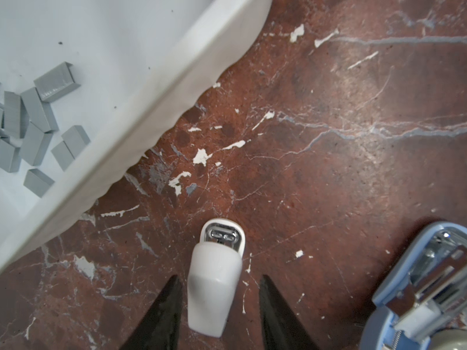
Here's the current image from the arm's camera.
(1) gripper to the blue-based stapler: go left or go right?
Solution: Confirmed: right.
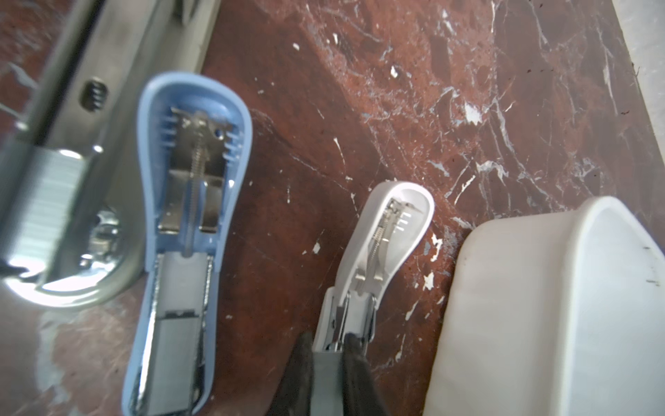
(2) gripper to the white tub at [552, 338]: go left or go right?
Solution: Confirmed: right.
